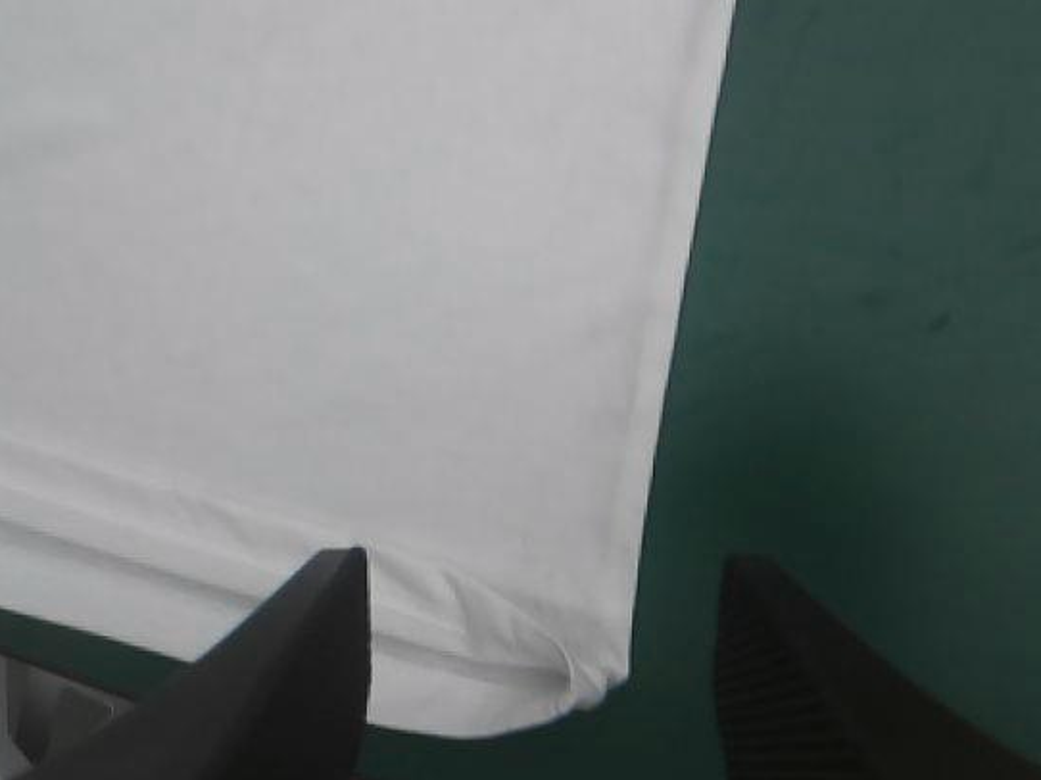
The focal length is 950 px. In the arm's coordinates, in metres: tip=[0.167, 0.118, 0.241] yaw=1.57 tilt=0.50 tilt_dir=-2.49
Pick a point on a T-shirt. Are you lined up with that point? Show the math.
T-shirt: pixel (306, 241)
Where the gripper would land: (707, 499)
Error right in the image ≈ -0.131 m
Error up in the image ≈ 0.079 m
Image right, in the arm's axes = (cos(yaw), sin(yaw)) = (cos(1.57), sin(1.57)) = (0.001, 1.000)
Image up, in the arm's axes = (-sin(yaw), cos(yaw)) = (-1.000, 0.001)
Move = error right × image right + error up × image up = -0.131 × (0.001, 1.000) + 0.079 × (-1.000, 0.001) = (-0.079, -0.131) m
New position = tip + move = (0.167, 0.118) + (-0.079, -0.131) = (0.088, -0.013) m
Length of the move = √((-0.079)² + (-0.131)²) = 0.153 m
Lined up (within 0.02 m)? 0.153 ≥ 0.02, so no
